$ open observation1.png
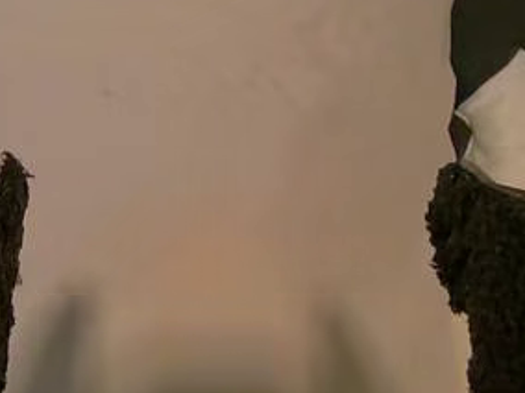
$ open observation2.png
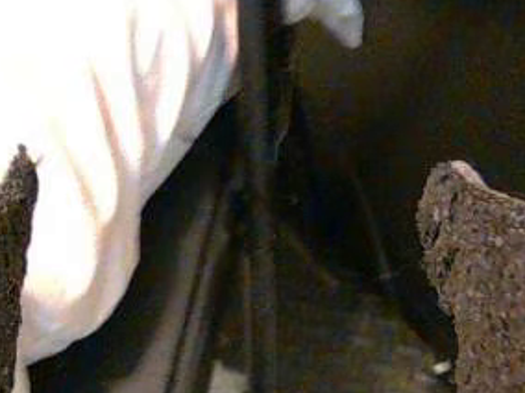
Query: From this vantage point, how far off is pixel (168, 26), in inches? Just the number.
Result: 16.2
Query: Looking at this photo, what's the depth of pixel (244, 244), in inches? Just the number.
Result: 20.4
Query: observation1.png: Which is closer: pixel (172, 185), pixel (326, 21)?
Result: pixel (172, 185)
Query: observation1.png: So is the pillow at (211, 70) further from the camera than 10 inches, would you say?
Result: no
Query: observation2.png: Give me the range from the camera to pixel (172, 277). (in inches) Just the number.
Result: 17.7
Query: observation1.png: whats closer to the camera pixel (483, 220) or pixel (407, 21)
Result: pixel (483, 220)
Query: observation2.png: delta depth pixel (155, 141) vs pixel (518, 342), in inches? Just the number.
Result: 12.9
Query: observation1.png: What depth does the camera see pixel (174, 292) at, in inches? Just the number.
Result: 7.3
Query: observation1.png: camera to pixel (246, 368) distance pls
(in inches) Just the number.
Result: 7.3
